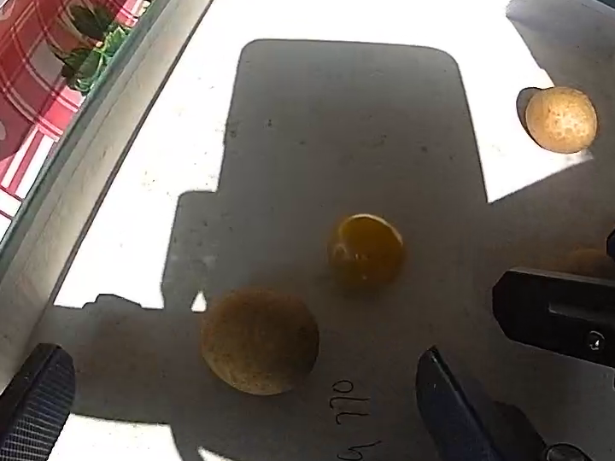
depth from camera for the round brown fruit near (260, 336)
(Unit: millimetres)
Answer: Its depth is about 114 millimetres.
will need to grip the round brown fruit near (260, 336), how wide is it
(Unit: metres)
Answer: About 0.027 metres.
